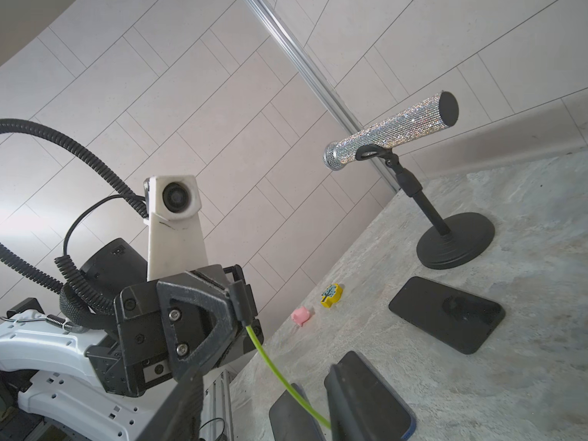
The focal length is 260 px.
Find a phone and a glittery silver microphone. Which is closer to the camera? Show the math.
Phone: pixel (457, 316), depth ≈ 33.5 cm
Glittery silver microphone: pixel (431, 115), depth ≈ 30.1 cm
Compare the depths: 30.1 < 33.5
Closer: glittery silver microphone
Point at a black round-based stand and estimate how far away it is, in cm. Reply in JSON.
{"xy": [444, 252], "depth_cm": 42.1}
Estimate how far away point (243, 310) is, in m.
0.131
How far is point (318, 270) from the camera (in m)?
0.785
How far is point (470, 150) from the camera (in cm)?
53.5
